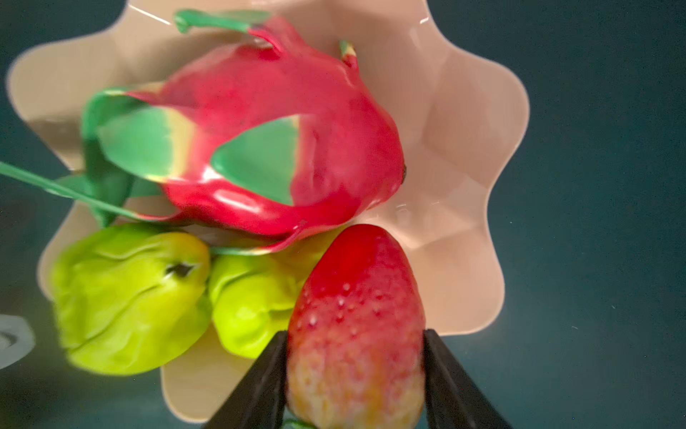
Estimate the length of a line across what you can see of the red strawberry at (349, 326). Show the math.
Real size ≈ 4.9 cm
Edge pixels: (289, 326), (424, 327)
Size in the image = √((424 - 289)² + (327 - 326)²) = 135 px
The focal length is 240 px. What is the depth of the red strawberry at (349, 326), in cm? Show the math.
Depth = focal length · real size / size in the image = 240 · 4.9 / 135 = 8.7 cm
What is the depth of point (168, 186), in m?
0.09
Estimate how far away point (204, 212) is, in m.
0.09
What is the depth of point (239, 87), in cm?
8.3
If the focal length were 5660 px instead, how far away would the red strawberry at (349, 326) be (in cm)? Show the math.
Depth = focal length · real size / size in the image = 5660 · 4.9 / 135 = 205.4 cm
